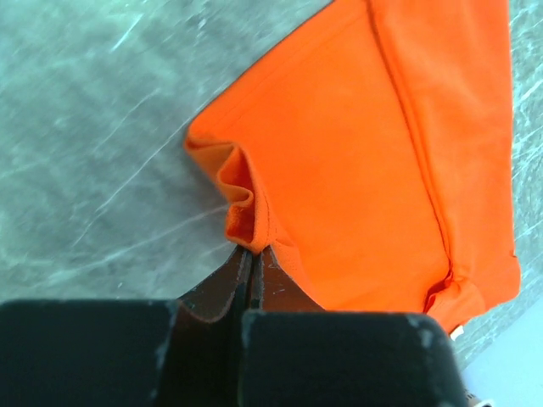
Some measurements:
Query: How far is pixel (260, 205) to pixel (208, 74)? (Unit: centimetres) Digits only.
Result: 7.4
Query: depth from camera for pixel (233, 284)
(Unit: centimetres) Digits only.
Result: 9.1
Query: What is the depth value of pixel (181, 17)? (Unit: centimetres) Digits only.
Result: 15.2
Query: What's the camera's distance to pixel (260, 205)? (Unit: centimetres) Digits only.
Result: 15.3
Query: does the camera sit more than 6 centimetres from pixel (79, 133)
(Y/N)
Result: Y.
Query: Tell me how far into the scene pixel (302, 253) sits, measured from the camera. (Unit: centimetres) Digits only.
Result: 26.8
